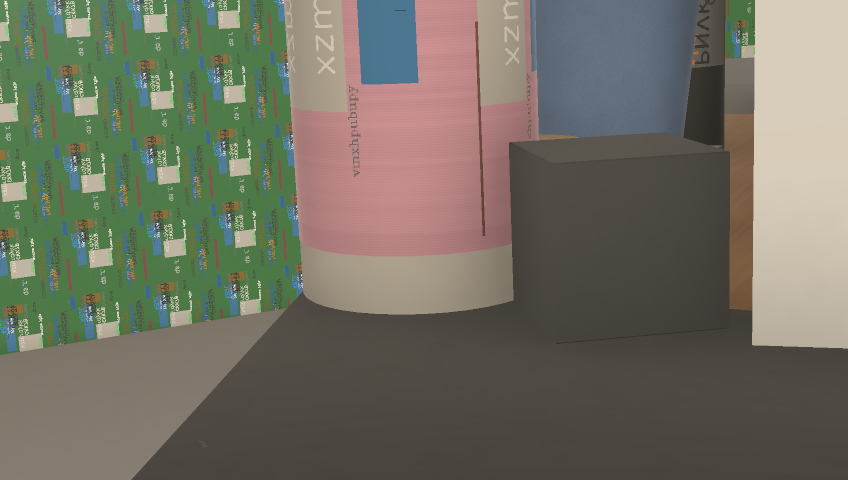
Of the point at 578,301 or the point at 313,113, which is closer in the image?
the point at 578,301

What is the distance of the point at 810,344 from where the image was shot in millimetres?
270

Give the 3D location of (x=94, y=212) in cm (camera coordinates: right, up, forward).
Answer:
(-100.1, 8.4, 375.6)

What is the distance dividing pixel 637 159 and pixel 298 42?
0.094 metres

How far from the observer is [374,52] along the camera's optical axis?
11.80 inches

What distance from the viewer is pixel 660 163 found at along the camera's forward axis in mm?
276

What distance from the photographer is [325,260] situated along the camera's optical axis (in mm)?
320

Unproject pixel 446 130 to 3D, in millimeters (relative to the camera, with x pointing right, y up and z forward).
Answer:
(6, 27, 303)

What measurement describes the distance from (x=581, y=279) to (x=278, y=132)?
3.757 meters

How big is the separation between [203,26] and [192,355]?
1019 mm

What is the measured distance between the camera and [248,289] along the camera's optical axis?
4023 millimetres

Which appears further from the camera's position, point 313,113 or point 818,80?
point 313,113

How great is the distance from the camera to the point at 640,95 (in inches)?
17.94

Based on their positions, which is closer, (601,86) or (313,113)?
(313,113)

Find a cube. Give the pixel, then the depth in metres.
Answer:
(620,235), 0.278 metres

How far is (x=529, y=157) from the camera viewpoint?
292 mm

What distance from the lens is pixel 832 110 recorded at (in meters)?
0.259

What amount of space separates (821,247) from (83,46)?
361.7cm
